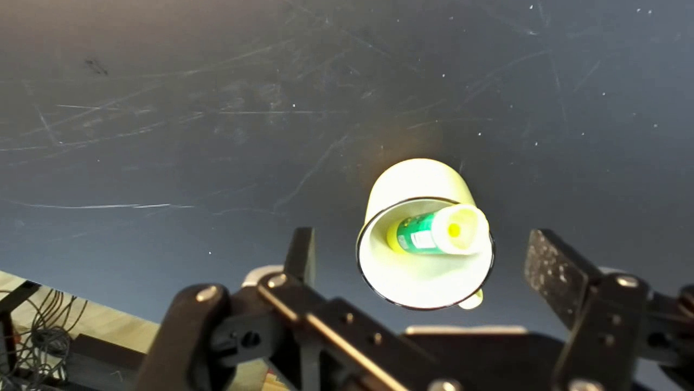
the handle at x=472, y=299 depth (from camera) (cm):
31.0
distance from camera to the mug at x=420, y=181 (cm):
27.6
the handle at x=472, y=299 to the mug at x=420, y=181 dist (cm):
10.7
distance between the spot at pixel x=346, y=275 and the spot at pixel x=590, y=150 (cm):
24.2
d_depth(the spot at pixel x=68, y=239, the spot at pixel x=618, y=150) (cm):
10.6
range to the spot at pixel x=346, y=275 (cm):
40.2
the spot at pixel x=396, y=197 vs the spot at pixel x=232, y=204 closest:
spot at pixel x=396, y=197
